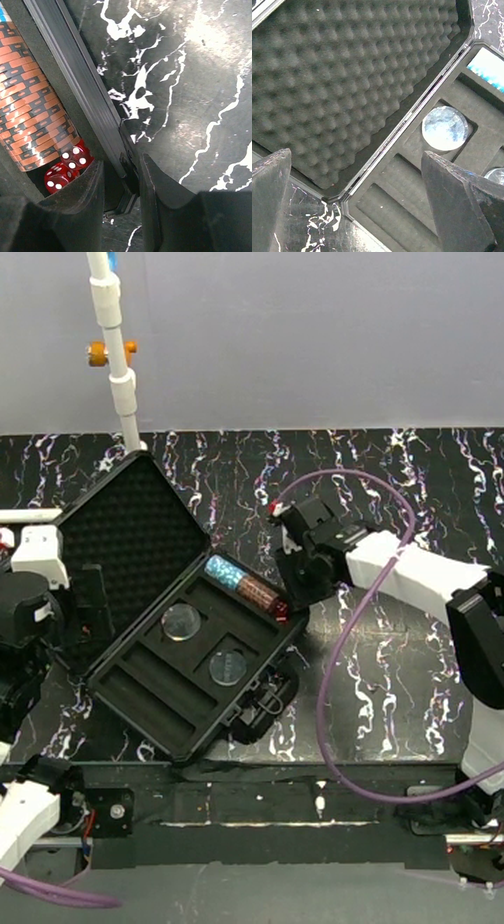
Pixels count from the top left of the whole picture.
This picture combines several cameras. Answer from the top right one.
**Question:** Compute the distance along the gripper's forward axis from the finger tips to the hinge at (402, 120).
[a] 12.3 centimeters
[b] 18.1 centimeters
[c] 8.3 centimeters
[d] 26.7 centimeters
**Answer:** a

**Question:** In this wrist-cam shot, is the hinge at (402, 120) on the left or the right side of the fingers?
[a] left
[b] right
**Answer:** b

